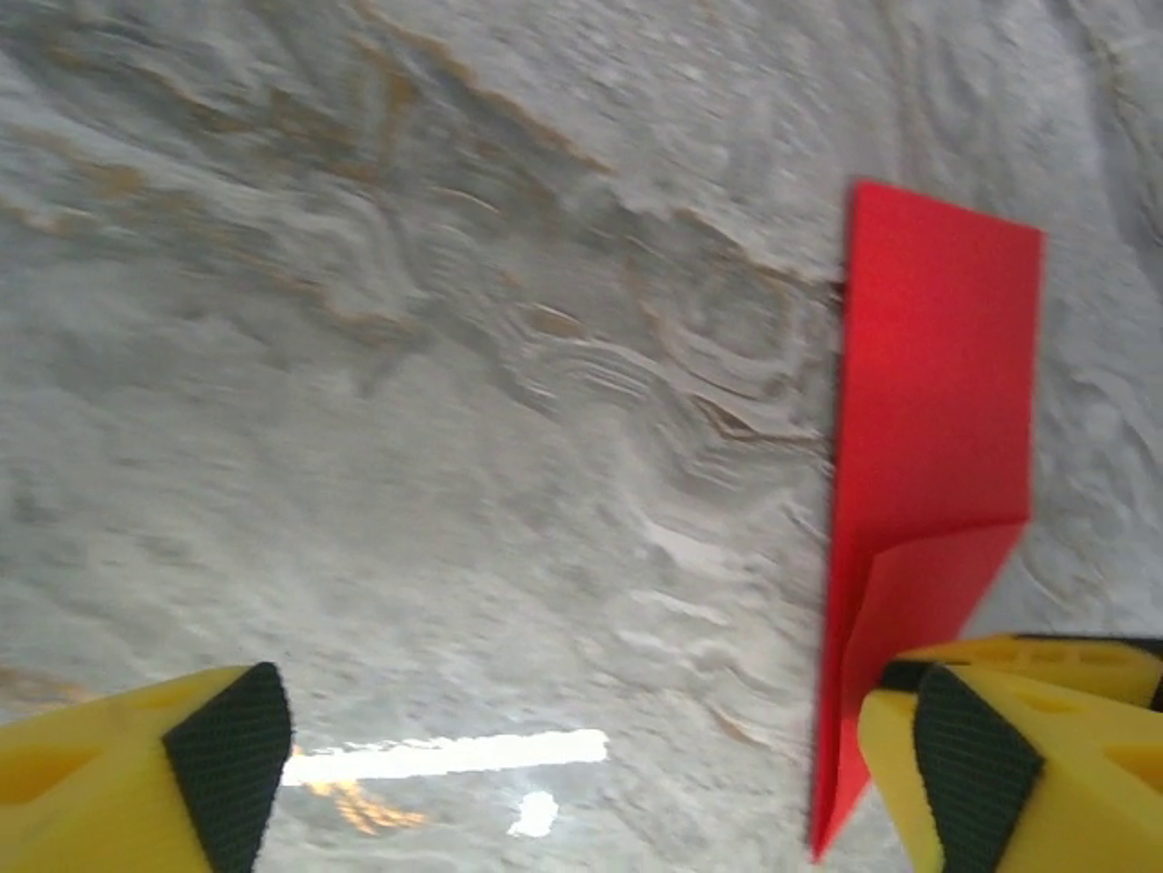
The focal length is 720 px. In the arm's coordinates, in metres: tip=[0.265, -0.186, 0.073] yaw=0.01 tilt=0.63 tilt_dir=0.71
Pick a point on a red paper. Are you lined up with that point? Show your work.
Red paper: pixel (931, 510)
Where the gripper would land if lowered vertically: (453, 593)
Gap right in the image ≈ 0.150 m
Gap up in the image ≈ 0.005 m
Image right, in the arm's axes = (cos(yaw), sin(yaw)) = (cos(0.01), sin(0.01)) = (1.000, 0.010)
Image up, in the arm's axes = (-sin(yaw), cos(yaw)) = (-0.010, 1.000)
Move = gap right × image right + gap up × image up = 0.150 × (1.000, 0.010) + 0.005 × (-0.010, 1.000) = (0.150, 0.007) m
Target = tip + move = (0.265, -0.186) + (0.150, 0.007) = (0.415, -0.179) m
Distance to move = √(0.150² + 0.007²) = 0.150 m
Lined up (within 0.02 m)? 0.150 ≥ 0.02, so no
